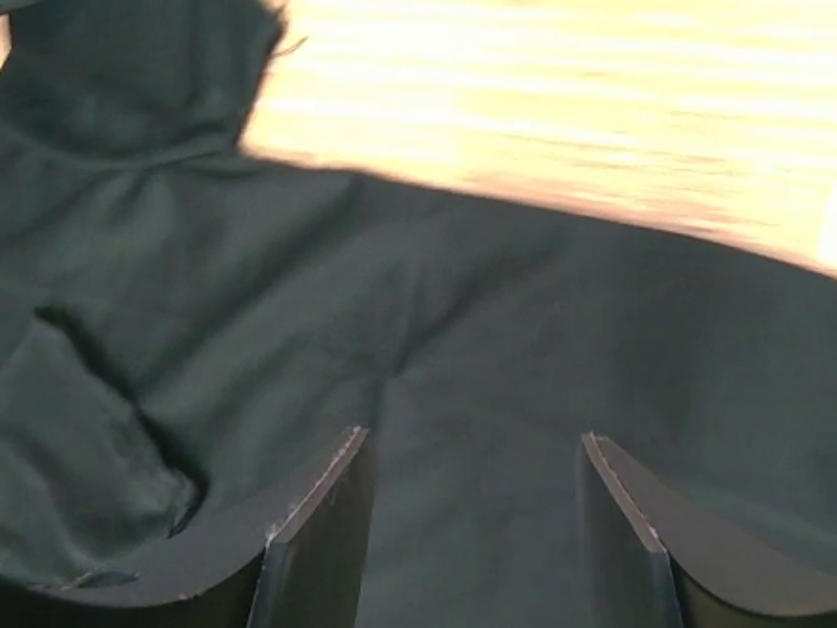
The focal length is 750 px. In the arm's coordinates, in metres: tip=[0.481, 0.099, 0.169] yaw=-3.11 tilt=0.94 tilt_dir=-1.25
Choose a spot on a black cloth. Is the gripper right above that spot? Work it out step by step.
Black cloth: pixel (264, 304)
Spot straight below the gripper: (616, 406)
Error right in the picture ≈ -0.166 m
Error up in the picture ≈ 0.043 m
Picture right, in the arm's axes = (cos(yaw), sin(yaw)) = (cos(-3.11), sin(-3.11)) = (-1.000, -0.032)
Picture up, in the arm's axes = (-sin(yaw), cos(yaw)) = (0.032, -1.000)
Move = error right · picture right + error up · picture up = -0.166 · (-1.000, -0.032) + 0.043 · (0.032, -1.000) = (0.167, -0.038) m
Goal = tip + move = (0.481, 0.099) + (0.167, -0.038) = (0.648, 0.061) m
Distance to move = √(0.167² + (-0.038)²) = 0.171 m
Lined up (within 0.02 m)? 0.171 ≥ 0.02, so no
